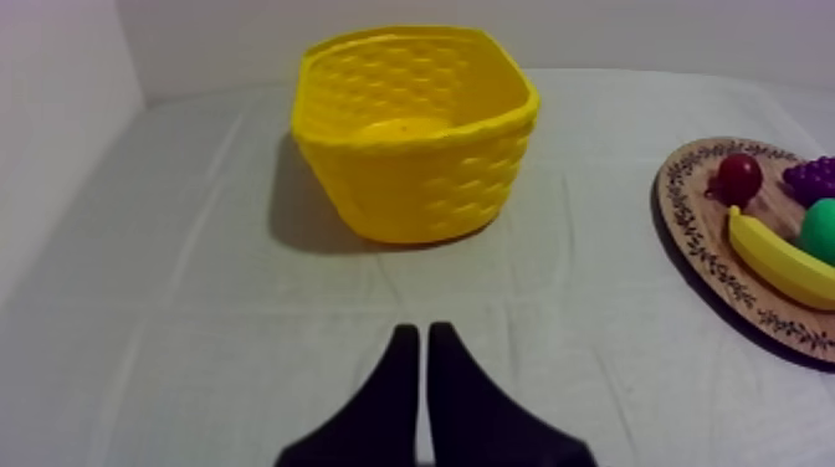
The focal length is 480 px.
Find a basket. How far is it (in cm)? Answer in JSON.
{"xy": [415, 107], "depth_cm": 53.5}
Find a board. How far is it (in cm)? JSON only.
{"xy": [798, 327], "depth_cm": 29.2}
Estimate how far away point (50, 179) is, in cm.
45.1
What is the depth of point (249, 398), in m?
0.300
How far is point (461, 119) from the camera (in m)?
0.520
